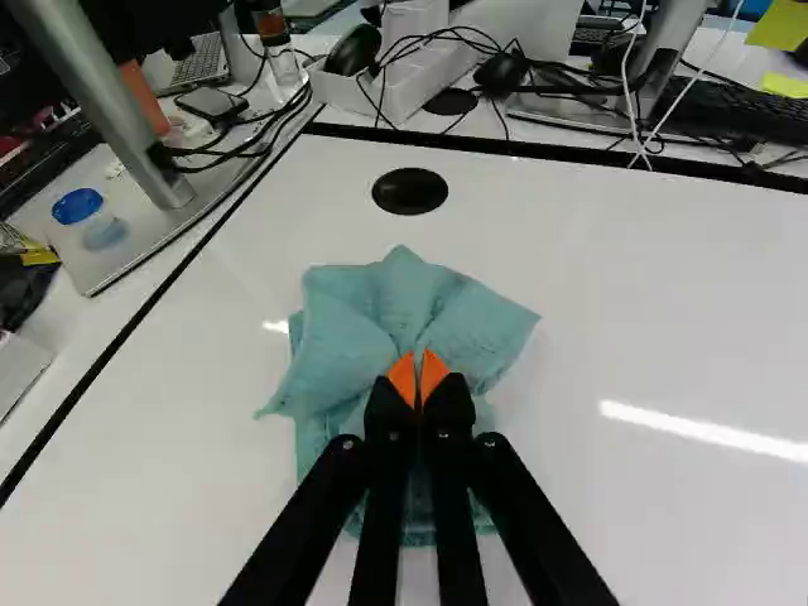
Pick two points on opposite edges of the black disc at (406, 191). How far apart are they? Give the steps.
Physical size ≈ 8.6 cm
Endpoints: (371, 191), (447, 191)
Size in pixels = 447 - 371 = 76 px
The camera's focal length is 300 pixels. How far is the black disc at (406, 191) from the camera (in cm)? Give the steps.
Distance = focal length * physical size / size in pixels = 300 * 8.6 / 76 = 33.9 cm
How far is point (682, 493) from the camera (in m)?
0.179
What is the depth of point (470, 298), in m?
0.225
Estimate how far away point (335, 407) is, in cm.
19.2
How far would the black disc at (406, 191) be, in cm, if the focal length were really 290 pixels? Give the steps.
Distance = focal length * physical size / size in pixels = 290 * 8.6 / 76 = 32.8 cm
